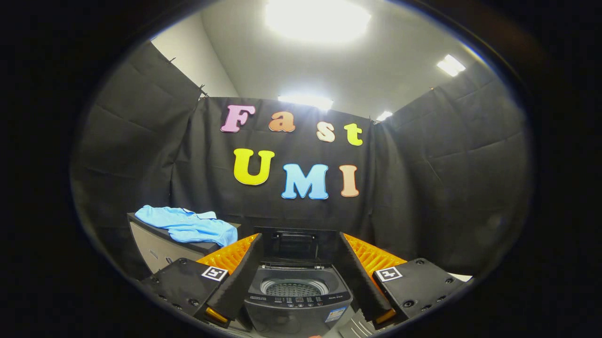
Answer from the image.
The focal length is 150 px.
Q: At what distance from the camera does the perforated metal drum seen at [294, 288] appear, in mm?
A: about 421 mm
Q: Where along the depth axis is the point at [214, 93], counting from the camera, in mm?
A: about 1590 mm
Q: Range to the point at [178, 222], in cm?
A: about 31.0 cm
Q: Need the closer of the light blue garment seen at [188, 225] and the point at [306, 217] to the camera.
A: the light blue garment seen at [188, 225]
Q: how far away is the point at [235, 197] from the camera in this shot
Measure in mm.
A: about 1036 mm
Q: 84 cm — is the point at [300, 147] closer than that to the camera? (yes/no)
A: no
